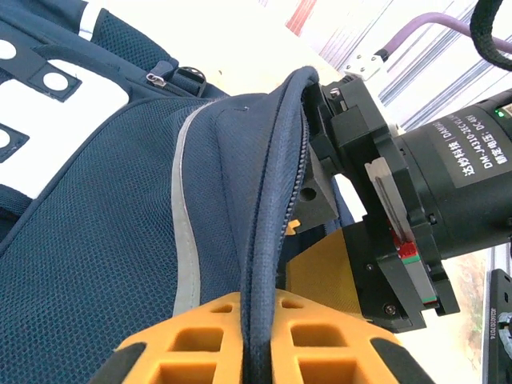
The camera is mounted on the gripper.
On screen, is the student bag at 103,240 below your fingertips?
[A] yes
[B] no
[B] no
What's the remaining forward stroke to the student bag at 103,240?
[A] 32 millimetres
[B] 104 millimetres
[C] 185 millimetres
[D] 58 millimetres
[D] 58 millimetres
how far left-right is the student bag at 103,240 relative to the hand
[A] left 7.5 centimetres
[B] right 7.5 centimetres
[A] left 7.5 centimetres
